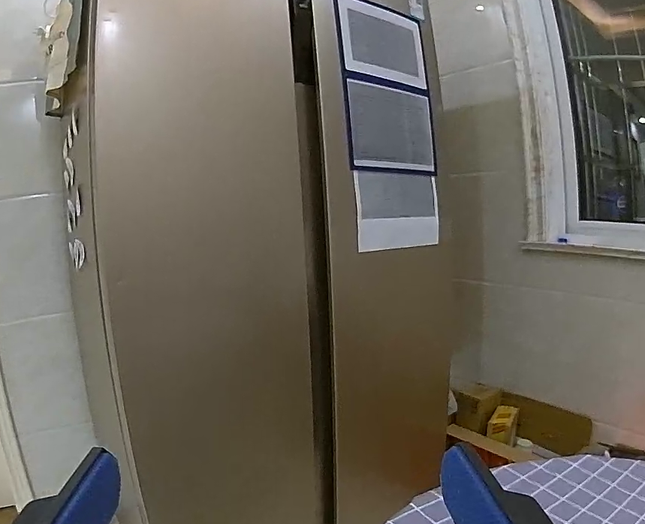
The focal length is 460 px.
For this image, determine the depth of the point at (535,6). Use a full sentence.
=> In this image, the depth of the point at (535,6) is roughly 1.34 metres.
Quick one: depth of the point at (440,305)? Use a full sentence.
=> The photo places the point at (440,305) at a depth of 1.23 metres.
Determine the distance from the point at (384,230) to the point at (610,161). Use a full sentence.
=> From the point at (384,230) to the point at (610,161) it is 0.91 metres.
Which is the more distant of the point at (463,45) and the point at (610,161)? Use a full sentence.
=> Out of the point at (463,45) and the point at (610,161), the one further from the camera is the point at (463,45).
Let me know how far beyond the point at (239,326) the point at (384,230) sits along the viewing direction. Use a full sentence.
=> Relative to the camera, the point at (384,230) is deeper than the point at (239,326) by 0.21 metres.
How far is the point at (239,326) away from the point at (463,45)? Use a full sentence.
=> The 3D distance between the point at (239,326) and the point at (463,45) comes to 1.36 metres.
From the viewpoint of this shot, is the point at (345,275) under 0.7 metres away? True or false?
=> false
